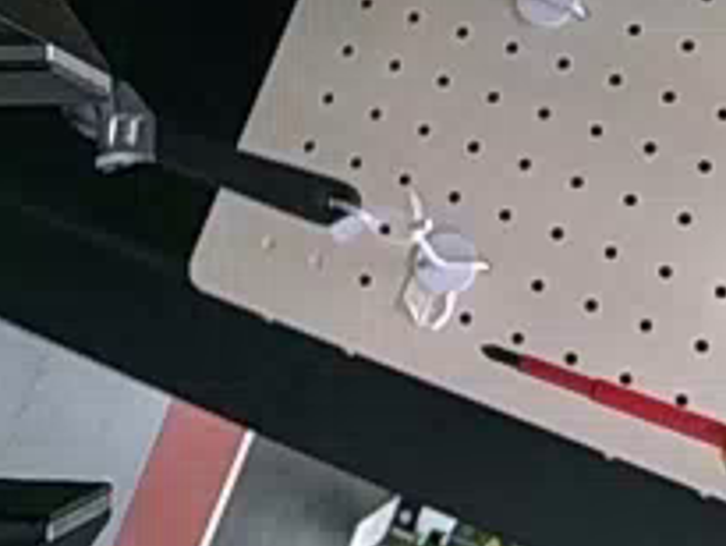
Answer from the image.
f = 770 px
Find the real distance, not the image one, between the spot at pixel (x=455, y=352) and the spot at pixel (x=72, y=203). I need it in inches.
10.2 in
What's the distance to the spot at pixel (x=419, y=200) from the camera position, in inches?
16.3 in
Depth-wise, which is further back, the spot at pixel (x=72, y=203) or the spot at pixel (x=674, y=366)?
The spot at pixel (x=72, y=203)
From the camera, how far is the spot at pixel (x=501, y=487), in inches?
16.7 in
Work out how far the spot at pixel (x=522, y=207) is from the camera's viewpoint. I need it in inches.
15.7 in
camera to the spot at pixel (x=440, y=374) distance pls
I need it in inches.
15.7 in
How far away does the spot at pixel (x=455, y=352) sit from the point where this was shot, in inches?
15.7 in
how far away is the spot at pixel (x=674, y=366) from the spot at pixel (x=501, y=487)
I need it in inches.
4.7 in
